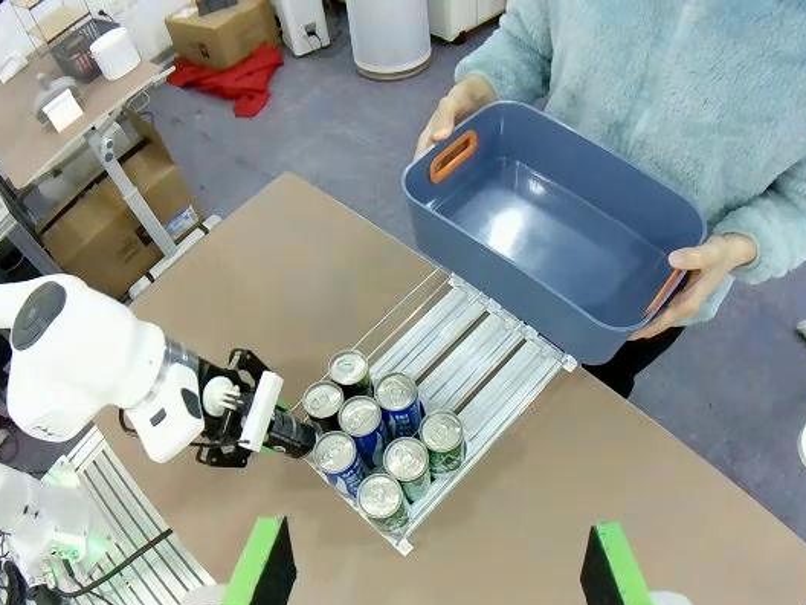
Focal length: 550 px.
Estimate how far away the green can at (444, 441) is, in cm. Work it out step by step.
Real size ≈ 4.6 cm
Edges: (426, 447), (464, 436)
Size in the image = √((464 - 426)² + (447 - 436)²) = 40 px
Distance from the camera = focal length · real size / size in the image = 550 · 4.6 / 40 = 63.2 cm
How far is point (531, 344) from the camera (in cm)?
82.5
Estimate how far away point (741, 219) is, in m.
0.558
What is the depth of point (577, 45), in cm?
57.7
